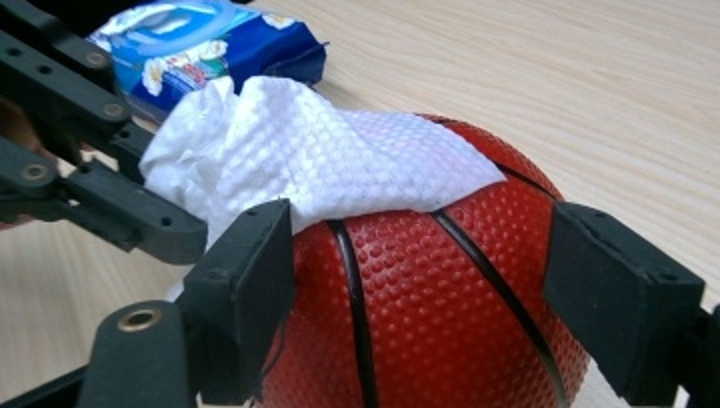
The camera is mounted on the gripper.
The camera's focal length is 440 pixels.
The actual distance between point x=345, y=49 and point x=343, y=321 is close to 14.2 in.
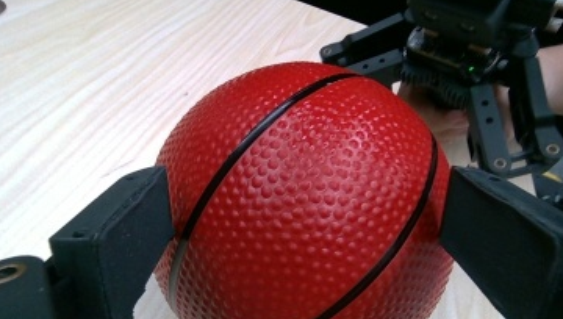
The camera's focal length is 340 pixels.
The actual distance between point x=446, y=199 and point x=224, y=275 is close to 2.5 in.
